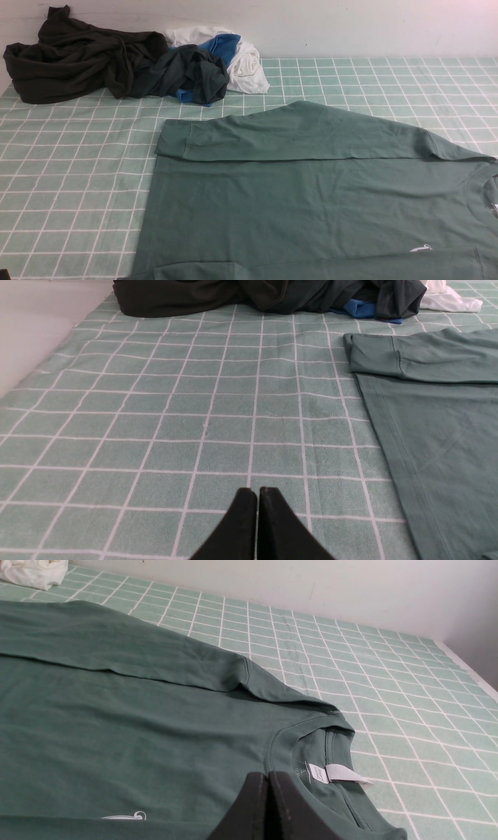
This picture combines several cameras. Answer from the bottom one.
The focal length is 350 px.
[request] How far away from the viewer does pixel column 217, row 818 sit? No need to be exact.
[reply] 28 centimeters
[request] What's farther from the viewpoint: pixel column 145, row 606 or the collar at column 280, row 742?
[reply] Pixel column 145, row 606
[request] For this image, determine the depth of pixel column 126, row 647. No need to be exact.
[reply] 46 centimeters
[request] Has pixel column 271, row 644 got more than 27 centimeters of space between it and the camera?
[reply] Yes
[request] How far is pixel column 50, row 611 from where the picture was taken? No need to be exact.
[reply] 50 centimeters
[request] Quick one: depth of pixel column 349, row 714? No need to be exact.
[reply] 46 centimeters
